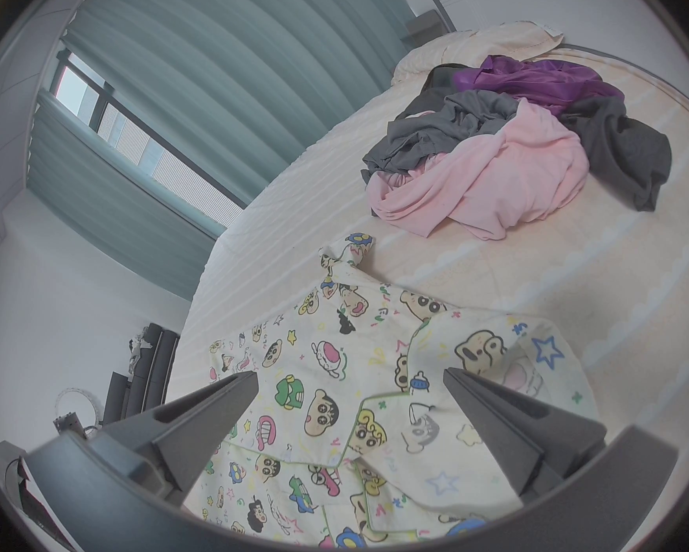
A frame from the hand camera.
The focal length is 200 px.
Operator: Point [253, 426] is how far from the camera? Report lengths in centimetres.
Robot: About 25.3 centimetres from the camera.
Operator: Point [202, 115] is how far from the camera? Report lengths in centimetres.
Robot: About 94.5 centimetres from the camera.
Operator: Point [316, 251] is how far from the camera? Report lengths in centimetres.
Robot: About 39.2 centimetres from the camera.
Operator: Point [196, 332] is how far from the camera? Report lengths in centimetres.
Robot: About 67.2 centimetres from the camera.
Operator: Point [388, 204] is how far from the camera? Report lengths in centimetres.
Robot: About 26.7 centimetres from the camera.
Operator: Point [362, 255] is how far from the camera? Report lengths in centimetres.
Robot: About 27.8 centimetres from the camera.
